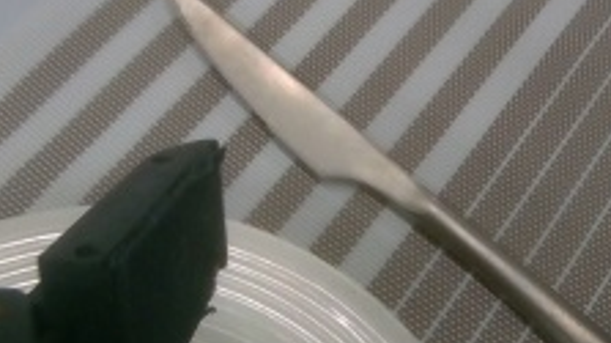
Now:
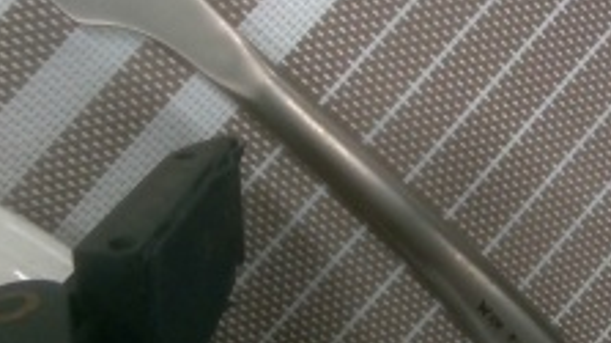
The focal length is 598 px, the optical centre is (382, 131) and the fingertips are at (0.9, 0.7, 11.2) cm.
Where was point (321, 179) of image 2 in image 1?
[468, 268]
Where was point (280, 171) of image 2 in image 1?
[442, 265]
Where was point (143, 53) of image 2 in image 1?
[356, 196]
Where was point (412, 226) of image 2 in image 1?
[528, 295]
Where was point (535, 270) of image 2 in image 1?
out of view
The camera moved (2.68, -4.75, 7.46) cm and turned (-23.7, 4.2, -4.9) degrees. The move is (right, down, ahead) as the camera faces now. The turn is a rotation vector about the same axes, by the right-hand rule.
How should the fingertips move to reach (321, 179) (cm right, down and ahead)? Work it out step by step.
Same point in image 1: (468, 268)
Lens distortion: small
With the camera's turn undone = (468, 268) rotated by (23.7, -4.2, 4.9) degrees = (421, 22)
Parallax in y = 22 - 179 = -157 px
Pixels from centre = 22 - 131 = -109 px
Depth = (focal length * move down - pixels from centre * move ahead) / parallax = (598 * (-4.75) - (-109) * 7.46) / (-157) = (-2840.5 - (-813.14)) / (-157) = -2027.36 / (-157) = 12.9 cm
Right of the camera = (x - centre x) * depth / focal length = (321 - 382) * 12.9 / 598 = -1.3 cm
Down from the camera = (y - centre y) * depth / focal length = (179 - 131) * 12.9 / 598 = 1.0 cm
From the fingertips = (right, down, depth) - fingertips = (-1.3, 1.0, 12.9) - (0.9, 0.7, 11.2) = (-2.2, 0.3, 1.7) cm
Between the fingers? maybe
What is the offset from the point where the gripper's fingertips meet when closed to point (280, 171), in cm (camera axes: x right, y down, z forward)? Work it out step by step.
Same point in image 1: (442, 265)
Lens distortion: small
With the camera's turn undone = (442, 265) rotated by (23.7, -4.2, 4.9) degrees = (396, 17)
Parallax in y = 17 - 171 = -154 px
Pixels from centre = 17 - 131 = -114 px
Depth = (focal length * move down - pixels from centre * move ahead) / parallax = (598 * (-4.75) - (-114) * 7.46) / (-154) = (-2840.5 - (-850.44)) / (-154) = -1990.06 / (-154) = 12.9 cm
Right of the camera = (x - centre x) * depth / focal length = (280 - 382) * 12.9 / 598 = -2.2 cm
Down from the camera = (y - centre y) * depth / focal length = (171 - 131) * 12.9 / 598 = 0.9 cm
From the fingertips = (right, down, depth) - fingertips = (-2.2, 0.9, 12.9) - (0.9, 0.7, 11.2) = (-3.1, 0.2, 1.7) cm
Between the fingers? no
